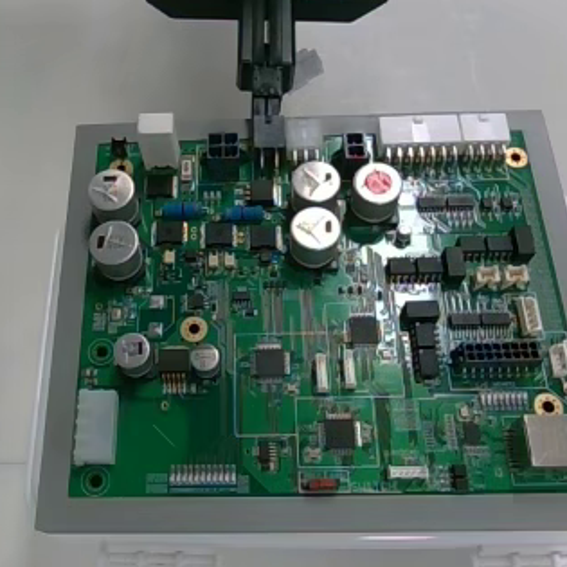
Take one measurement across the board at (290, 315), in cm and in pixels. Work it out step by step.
True size ≈ 17.1 cm
Opposite edges: (82, 319), (563, 312)
Apparent size = √((563 - 82)² + (319 - 312)²) = 481 px
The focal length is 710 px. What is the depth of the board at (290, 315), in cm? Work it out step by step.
Distance = focal length × true size / apparent size = 710 × 17.1 / 481 = 25.2 cm
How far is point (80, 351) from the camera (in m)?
0.252
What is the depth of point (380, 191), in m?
0.256
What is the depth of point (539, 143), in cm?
28.0
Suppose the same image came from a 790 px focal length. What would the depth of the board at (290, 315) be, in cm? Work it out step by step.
Distance = focal length × true size / apparent size = 790 × 17.1 / 481 = 28.1 cm
